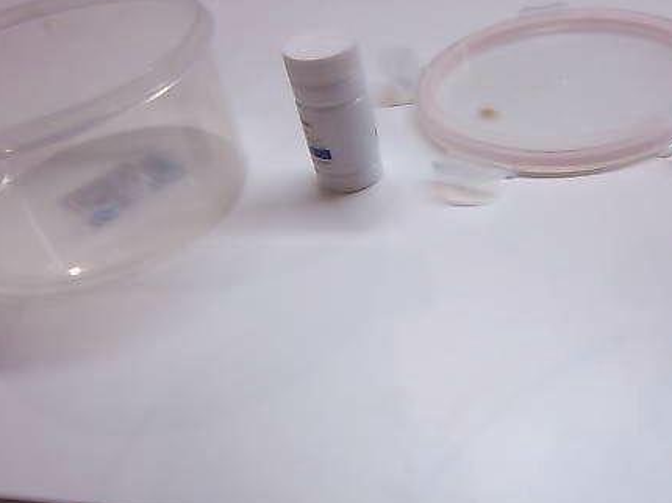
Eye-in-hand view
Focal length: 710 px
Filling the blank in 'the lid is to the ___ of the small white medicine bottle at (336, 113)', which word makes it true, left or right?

right

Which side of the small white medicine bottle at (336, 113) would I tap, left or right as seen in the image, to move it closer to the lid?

left

